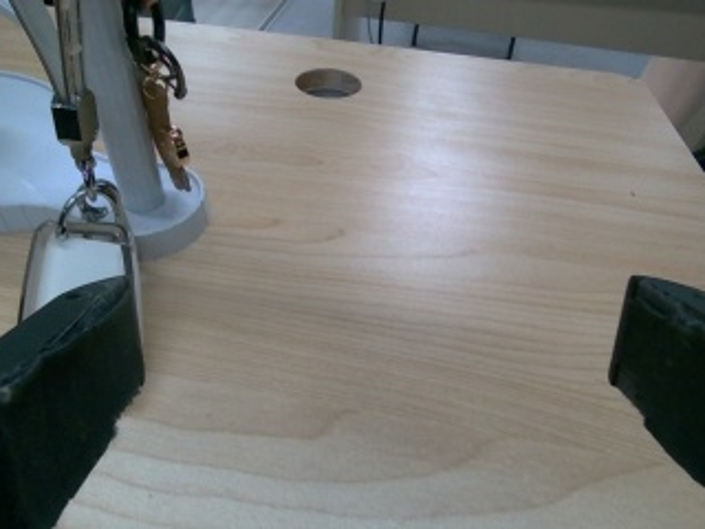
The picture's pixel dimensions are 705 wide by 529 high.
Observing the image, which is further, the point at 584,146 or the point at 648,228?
the point at 584,146

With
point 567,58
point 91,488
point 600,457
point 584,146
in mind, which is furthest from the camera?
point 567,58

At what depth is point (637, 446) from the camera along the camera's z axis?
0.172 m

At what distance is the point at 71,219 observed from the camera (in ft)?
0.589

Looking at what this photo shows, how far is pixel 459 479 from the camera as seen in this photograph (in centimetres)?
15.9

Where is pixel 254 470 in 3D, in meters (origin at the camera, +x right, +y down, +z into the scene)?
(-0.032, 0.067, 0.154)

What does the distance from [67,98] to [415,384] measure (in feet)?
0.510

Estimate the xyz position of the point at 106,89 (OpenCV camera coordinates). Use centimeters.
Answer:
(-9.5, -6.8, 18.0)

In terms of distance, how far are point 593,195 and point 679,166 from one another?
0.077 m

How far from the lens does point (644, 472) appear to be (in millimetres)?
166

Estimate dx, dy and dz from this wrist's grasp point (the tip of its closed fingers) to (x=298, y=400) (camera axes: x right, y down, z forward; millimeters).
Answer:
(-25, 41, 61)

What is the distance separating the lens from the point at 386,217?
0.819 ft

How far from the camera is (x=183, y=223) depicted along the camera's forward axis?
217mm

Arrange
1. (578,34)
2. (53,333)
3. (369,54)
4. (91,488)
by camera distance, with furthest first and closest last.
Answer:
(578,34) → (369,54) → (91,488) → (53,333)

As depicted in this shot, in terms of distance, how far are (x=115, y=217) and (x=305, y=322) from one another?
8.5 centimetres

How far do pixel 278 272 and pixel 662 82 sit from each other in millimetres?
1962

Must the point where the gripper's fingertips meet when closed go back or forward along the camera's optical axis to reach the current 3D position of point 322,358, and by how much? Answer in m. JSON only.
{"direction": "forward", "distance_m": 0.074}

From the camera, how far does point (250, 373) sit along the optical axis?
0.588 feet

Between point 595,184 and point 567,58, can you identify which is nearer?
point 595,184

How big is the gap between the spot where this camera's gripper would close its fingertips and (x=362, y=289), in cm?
10.1

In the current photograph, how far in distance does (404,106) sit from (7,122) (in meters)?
0.245

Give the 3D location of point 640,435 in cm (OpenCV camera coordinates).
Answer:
(10.4, 6.2, 17.6)

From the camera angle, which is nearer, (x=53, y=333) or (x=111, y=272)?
(x=53, y=333)

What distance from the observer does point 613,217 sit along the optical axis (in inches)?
10.46

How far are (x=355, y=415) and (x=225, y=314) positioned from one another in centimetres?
6.9

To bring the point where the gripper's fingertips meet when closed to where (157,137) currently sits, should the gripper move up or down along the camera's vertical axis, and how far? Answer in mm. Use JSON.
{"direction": "up", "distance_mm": 62}

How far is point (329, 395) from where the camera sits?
6.91 inches
